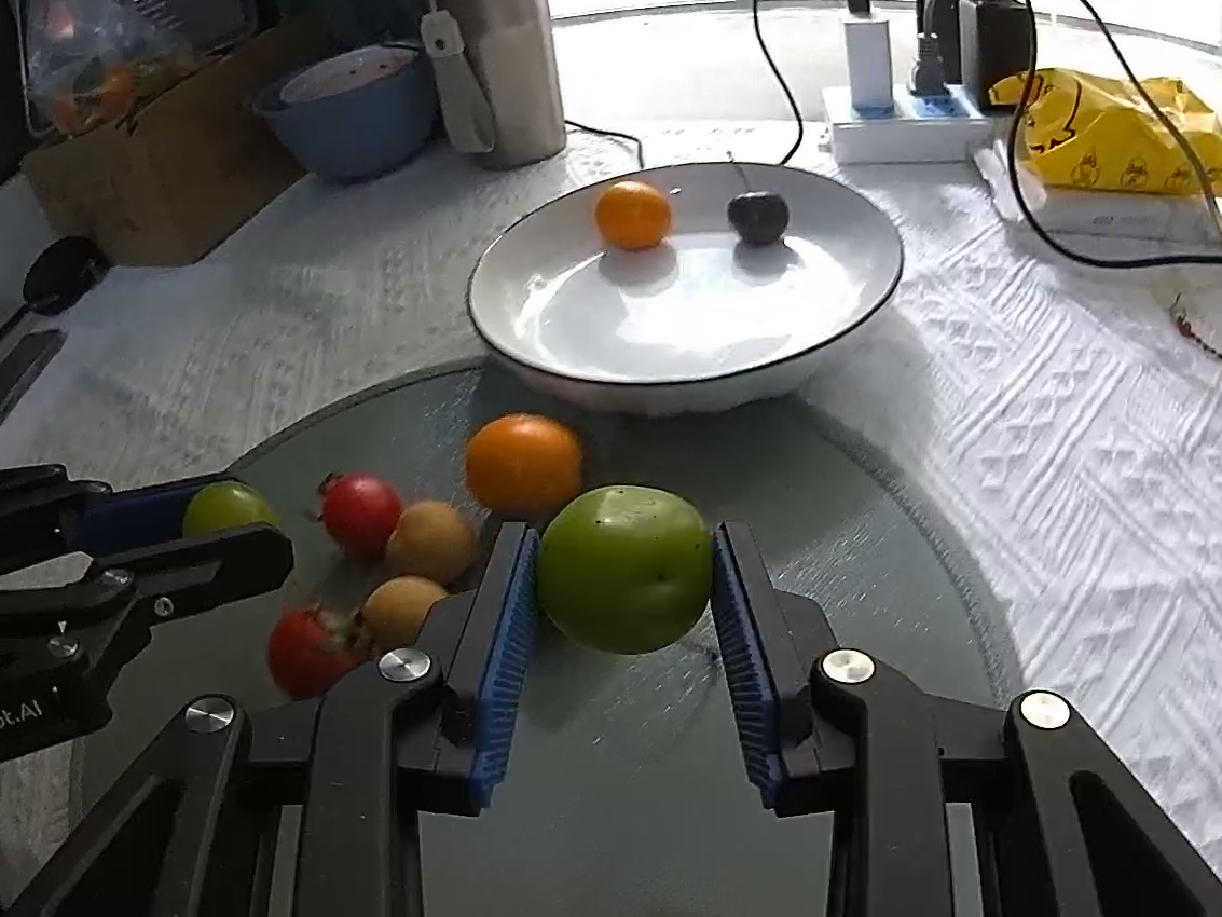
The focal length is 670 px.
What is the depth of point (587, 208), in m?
0.328
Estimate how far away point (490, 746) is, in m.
0.072
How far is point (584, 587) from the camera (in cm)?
10.9
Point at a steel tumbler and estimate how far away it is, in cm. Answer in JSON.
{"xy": [495, 54], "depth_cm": 38.9}
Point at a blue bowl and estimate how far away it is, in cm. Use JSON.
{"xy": [352, 113], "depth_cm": 42.4}
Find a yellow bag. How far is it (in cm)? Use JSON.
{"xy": [1116, 134], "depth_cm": 23.5}
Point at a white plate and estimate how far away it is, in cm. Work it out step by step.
Pixel: (686, 318)
Endpoints: (468, 308), (902, 270)
Span in the image = √((902 - 468)² + (308 - 270)²) = 436 px
Physical span ≈ 16.8 cm
Distance from the camera = focal length · physical span / span in the image = 670 · 16.8 / 436 = 25.8 cm
